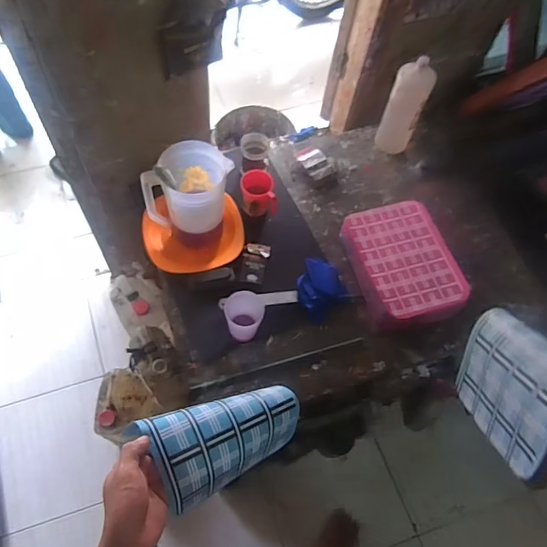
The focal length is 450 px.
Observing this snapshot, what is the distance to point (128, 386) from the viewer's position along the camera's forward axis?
4.223 feet

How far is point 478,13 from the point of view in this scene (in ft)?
4.31

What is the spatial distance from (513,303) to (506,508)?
800mm

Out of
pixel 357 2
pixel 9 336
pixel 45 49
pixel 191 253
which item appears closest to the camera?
pixel 45 49

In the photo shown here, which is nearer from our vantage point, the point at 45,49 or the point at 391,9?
the point at 45,49

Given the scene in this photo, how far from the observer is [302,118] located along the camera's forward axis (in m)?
1.87

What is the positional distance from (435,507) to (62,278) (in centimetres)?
167.3

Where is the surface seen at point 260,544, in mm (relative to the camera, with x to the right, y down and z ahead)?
(-43, 865, 1360)

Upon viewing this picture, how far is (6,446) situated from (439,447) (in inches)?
59.33

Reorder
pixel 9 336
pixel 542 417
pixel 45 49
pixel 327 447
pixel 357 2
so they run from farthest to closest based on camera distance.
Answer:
pixel 9 336 → pixel 327 447 → pixel 357 2 → pixel 45 49 → pixel 542 417

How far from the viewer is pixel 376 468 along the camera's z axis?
1.52 meters

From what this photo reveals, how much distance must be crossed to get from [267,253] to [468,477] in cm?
109.6

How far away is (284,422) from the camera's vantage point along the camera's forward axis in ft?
1.88

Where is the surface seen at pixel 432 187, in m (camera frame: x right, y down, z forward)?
(0.418, -0.220, 1.270)

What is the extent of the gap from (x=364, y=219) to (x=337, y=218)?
0.09 meters

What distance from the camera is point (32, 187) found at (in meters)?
2.11

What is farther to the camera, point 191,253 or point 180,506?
point 191,253

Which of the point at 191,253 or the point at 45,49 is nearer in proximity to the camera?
the point at 45,49

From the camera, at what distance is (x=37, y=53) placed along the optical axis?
0.89 meters

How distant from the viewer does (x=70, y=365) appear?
1.62m

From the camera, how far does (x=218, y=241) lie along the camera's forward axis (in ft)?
3.68

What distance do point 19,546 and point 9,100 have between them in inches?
74.76

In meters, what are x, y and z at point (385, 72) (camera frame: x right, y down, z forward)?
(0.296, -0.534, 1.309)
